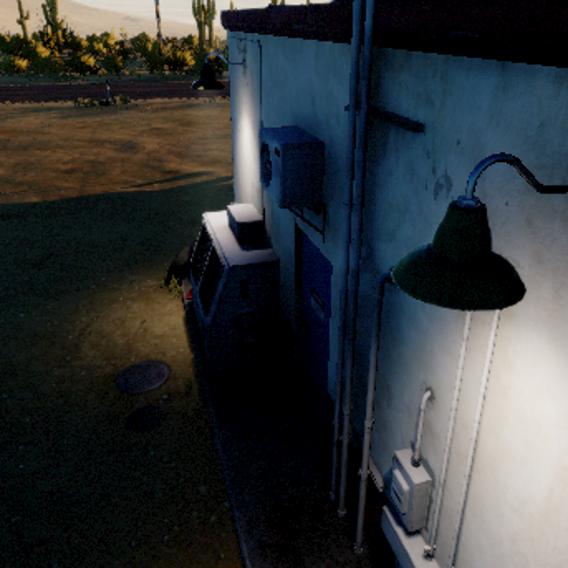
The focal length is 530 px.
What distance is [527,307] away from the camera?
2.23m

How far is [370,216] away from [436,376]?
1.24 m

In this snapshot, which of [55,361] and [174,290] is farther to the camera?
[174,290]

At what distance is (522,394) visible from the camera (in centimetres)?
234

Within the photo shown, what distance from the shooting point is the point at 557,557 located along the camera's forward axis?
227 centimetres

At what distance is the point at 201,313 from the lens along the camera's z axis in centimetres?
735

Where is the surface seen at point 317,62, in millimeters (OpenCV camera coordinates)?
(287, -1870, 4367)

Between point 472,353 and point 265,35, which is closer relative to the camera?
point 472,353

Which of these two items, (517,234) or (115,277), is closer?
(517,234)

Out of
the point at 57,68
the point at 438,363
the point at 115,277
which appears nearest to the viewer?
the point at 438,363

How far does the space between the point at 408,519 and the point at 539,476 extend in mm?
1368

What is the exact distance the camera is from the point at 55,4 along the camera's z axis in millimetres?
58278

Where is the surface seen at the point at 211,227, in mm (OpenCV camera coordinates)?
(-995, -803, 7477)

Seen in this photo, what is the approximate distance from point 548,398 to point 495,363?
36cm

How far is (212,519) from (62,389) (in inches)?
119

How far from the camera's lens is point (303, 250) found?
569 cm

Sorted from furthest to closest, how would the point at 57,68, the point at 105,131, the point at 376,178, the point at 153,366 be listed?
1. the point at 57,68
2. the point at 105,131
3. the point at 153,366
4. the point at 376,178

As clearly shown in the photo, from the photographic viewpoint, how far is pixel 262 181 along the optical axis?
16.4ft

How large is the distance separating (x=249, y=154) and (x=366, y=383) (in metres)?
4.37

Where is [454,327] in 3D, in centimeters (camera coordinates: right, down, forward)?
(93, 23, 283)

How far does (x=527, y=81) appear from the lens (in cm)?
205

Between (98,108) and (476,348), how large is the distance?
27.6m

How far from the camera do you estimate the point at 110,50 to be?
57970 mm
